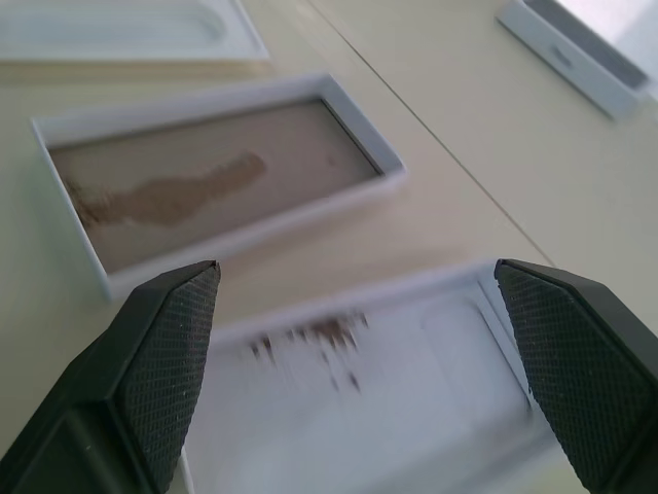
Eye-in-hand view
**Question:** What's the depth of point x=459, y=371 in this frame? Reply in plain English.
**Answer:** The depth is 214 mm.

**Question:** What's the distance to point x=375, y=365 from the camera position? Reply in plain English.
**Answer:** Maybe 203 mm.

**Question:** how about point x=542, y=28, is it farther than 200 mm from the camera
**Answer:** yes

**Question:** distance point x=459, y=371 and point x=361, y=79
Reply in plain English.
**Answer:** They're about 252 mm apart.

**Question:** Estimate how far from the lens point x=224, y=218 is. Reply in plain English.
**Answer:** It's about 220 mm away.

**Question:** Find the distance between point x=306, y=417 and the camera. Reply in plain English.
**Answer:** About 179 mm.

